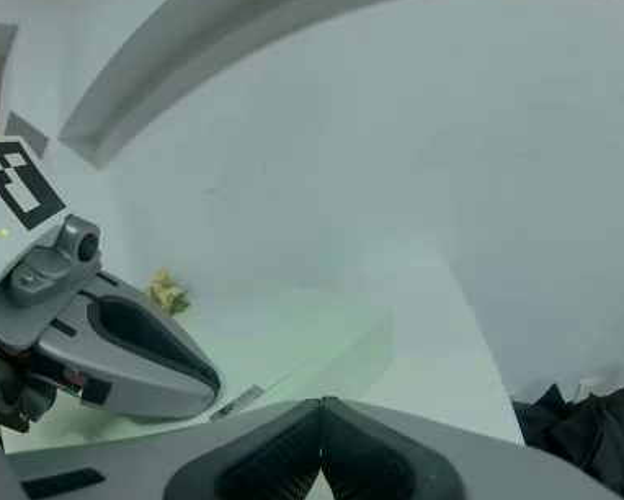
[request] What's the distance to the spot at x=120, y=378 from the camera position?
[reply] about 9.3 cm
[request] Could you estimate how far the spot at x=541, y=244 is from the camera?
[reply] about 37.8 cm
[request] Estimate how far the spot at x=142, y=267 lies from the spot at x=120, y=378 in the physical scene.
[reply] about 90.9 cm
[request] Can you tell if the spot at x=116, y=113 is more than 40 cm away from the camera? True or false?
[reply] true
